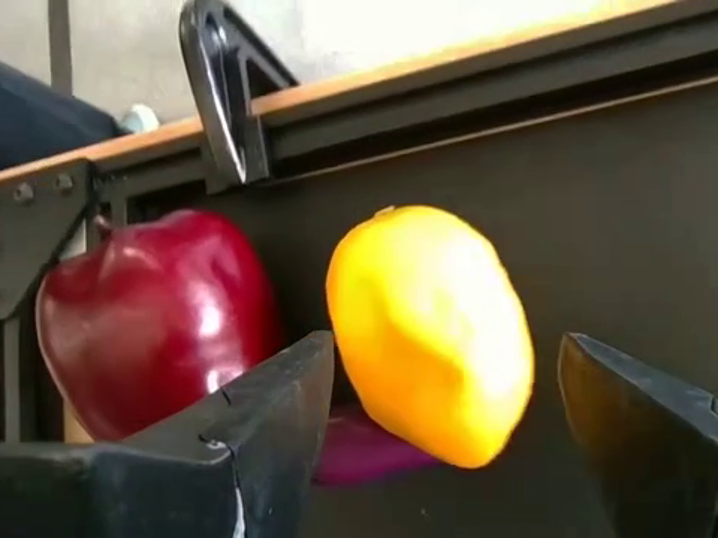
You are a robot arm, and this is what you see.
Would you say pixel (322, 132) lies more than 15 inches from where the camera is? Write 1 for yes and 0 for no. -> 0
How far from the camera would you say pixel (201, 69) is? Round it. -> Roughly 8 inches.
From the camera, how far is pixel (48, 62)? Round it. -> Roughly 58 inches.
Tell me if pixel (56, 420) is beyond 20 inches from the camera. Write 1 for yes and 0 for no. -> 0
